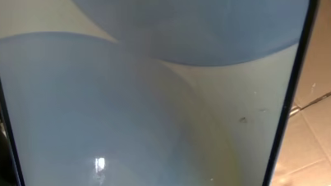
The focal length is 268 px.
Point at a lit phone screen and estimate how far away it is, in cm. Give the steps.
Pixel: (145, 126)
Endpoints: (7, 126), (286, 126)
Size in the image = 286 - 7 = 279 px
Real size ~ 7.5 cm
Distance = focal length * real size / size in the image = 268 * 7.5 / 279 = 7.2 cm
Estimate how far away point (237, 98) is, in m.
0.07
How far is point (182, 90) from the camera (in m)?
0.07
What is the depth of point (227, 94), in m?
0.07
